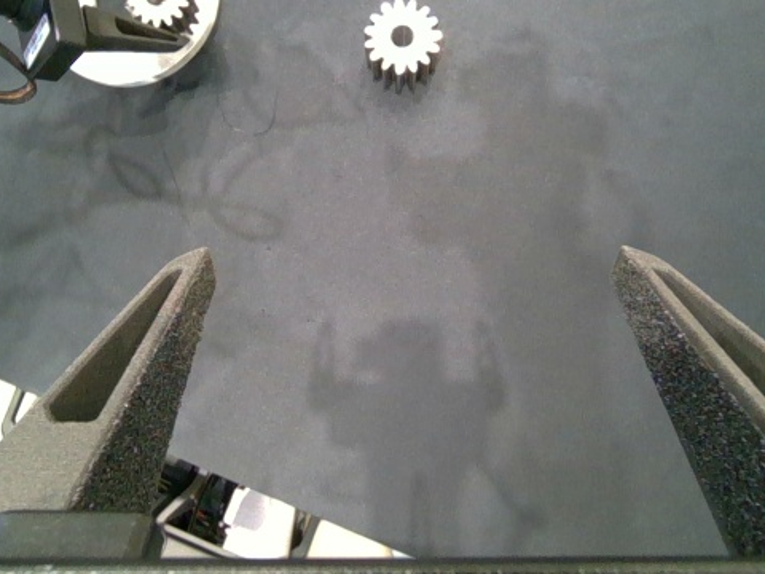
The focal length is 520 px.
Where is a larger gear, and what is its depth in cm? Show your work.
Location: (402, 34)
Edge pixels: (365, 46), (440, 46)
Size in pixels = 440 - 365 = 75 px
Real size ≈ 4.8 cm
Depth = focal length · real size / size in pixels = 520 · 4.8 / 75 = 33.3 cm
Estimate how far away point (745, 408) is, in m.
0.080
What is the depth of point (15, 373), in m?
0.374
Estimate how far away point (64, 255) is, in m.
0.375
